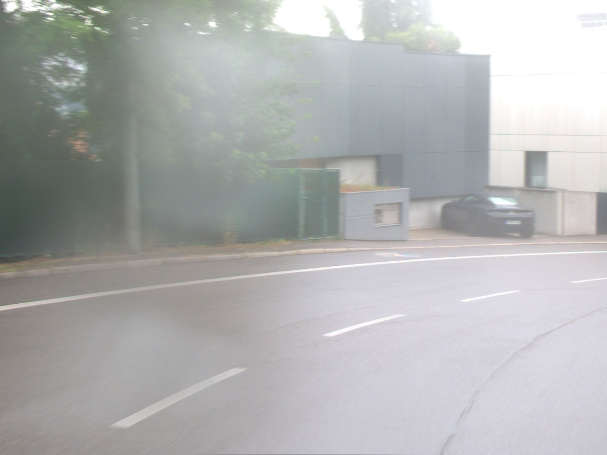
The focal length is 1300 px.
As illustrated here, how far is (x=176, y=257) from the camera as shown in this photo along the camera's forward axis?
2397cm

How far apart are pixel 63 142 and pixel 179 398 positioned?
1817cm

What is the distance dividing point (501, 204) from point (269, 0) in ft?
54.6

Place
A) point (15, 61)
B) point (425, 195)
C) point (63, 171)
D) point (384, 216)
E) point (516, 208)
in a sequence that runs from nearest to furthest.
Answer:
point (15, 61)
point (63, 171)
point (384, 216)
point (516, 208)
point (425, 195)

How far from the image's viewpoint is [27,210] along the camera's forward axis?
22.5 metres

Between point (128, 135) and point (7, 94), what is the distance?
546cm

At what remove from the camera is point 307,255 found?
27970 mm

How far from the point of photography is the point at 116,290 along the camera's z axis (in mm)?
18278

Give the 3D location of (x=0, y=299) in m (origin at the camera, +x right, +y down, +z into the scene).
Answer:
(-3.86, 0.91, 16.55)

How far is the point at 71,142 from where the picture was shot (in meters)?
26.5

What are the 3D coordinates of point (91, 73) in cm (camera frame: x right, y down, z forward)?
(-393, -284, 2409)

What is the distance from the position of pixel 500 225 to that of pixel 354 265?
45.7ft

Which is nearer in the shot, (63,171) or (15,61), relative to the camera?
(15,61)

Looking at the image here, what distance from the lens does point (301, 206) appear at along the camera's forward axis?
3107 centimetres

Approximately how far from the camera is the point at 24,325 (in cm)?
1399

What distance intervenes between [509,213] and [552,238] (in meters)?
1.45

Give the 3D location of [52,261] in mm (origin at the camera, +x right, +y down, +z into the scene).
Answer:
(-4352, 592, 22565)

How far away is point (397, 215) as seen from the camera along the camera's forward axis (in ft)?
113

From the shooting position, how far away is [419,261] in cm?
2822

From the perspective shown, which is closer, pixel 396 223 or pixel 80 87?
pixel 80 87

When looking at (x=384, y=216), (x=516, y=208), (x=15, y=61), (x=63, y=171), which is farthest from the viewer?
(x=516, y=208)

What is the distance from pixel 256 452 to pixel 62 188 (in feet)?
53.2

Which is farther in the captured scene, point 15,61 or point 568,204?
point 568,204
